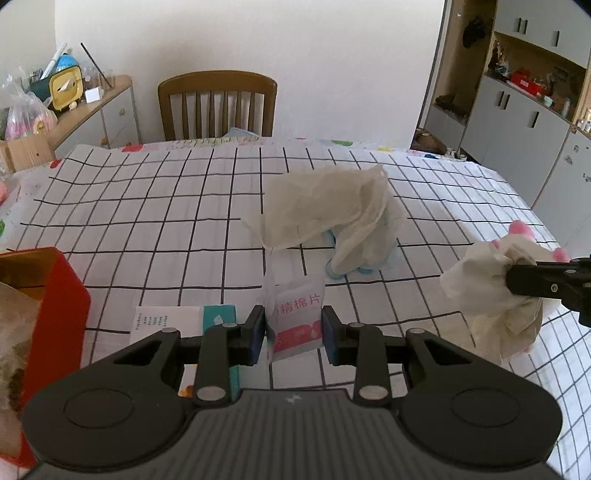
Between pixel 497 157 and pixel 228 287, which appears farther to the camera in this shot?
pixel 497 157

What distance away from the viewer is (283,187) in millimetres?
296

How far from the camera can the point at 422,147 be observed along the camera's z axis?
2387 mm

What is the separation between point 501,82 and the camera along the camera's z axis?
4.872ft

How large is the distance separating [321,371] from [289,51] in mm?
1078

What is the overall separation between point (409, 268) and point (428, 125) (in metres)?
3.04

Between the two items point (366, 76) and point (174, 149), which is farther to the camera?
point (366, 76)

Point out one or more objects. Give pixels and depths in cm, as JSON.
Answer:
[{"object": "gauzy beige cloth", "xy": [325, 206], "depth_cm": 27.6}, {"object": "teal packet", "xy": [219, 313], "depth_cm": 20.0}, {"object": "red box", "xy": [62, 294], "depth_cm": 16.4}, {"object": "white rag", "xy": [487, 291], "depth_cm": 15.0}, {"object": "pink-printed sachet", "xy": [296, 318], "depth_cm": 13.9}, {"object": "table", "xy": [147, 206], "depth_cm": 31.0}]

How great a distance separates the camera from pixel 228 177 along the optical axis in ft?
1.19

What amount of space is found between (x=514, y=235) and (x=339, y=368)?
0.24 meters

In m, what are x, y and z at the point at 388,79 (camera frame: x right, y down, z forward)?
(0.418, -0.727, 0.998)

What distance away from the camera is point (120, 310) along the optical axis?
210mm

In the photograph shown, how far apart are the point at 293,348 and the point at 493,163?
99.49 inches

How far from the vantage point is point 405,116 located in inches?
44.98

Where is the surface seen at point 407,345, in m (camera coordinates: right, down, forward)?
(0.040, 0.035, 0.087)

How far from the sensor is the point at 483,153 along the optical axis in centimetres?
192.2

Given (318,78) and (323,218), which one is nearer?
(323,218)

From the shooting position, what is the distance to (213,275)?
250 millimetres
